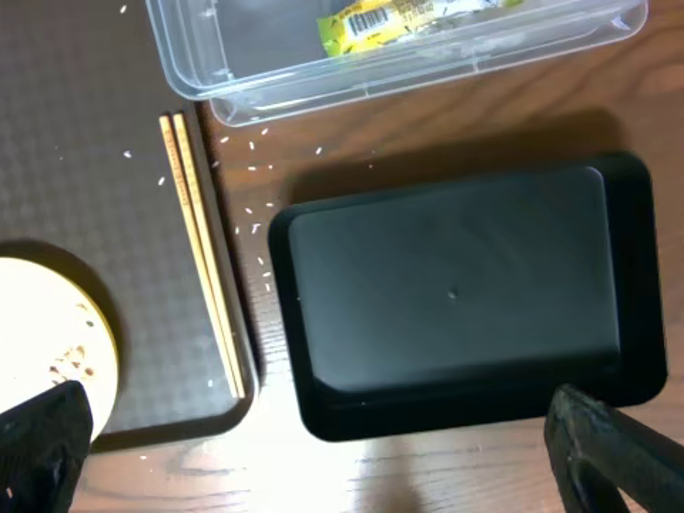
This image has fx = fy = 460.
> Give me the side offset to the black tray at (469, 297), measured from the fingertips. Give it in cm.
Seen from the wrist camera, the black tray at (469, 297) is offset from the fingertips by 12.4 cm right.
> Compute the depth of the black tray at (469, 297) in camera coordinates. Give it in cm.
The camera is separated from the black tray at (469, 297) by 36.9 cm.
